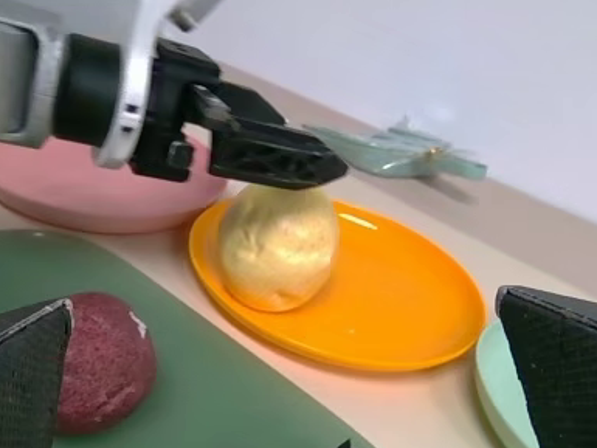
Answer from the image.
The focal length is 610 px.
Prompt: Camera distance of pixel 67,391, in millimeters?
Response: Roughly 220 millimeters

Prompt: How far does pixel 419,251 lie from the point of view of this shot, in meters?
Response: Roughly 0.457 meters

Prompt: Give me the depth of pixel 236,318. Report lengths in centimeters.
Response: Roughly 33.9 centimeters

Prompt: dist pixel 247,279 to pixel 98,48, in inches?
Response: Roughly 5.6 inches

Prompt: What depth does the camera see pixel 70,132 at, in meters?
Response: Roughly 0.268 meters

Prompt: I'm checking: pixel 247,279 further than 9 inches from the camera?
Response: Yes

